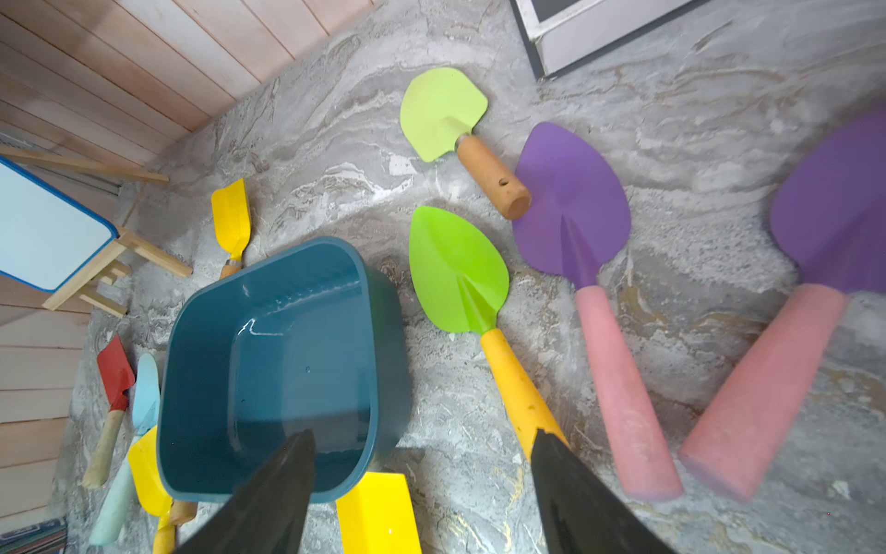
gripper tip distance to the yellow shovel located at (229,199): 42.8 centimeters
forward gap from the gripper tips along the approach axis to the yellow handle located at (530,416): 6.4 centimeters
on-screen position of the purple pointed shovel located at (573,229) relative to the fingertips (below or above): Above
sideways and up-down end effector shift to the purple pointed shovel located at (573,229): 10.0 centimeters right / 1.8 centimeters up
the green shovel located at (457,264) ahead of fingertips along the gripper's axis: 16.2 centimeters
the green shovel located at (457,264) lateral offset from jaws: 2.3 centimeters right
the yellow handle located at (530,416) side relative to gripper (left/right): Right
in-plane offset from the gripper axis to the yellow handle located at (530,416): 6.0 centimeters right / 6.2 centimeters down
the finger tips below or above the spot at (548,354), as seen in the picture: Below
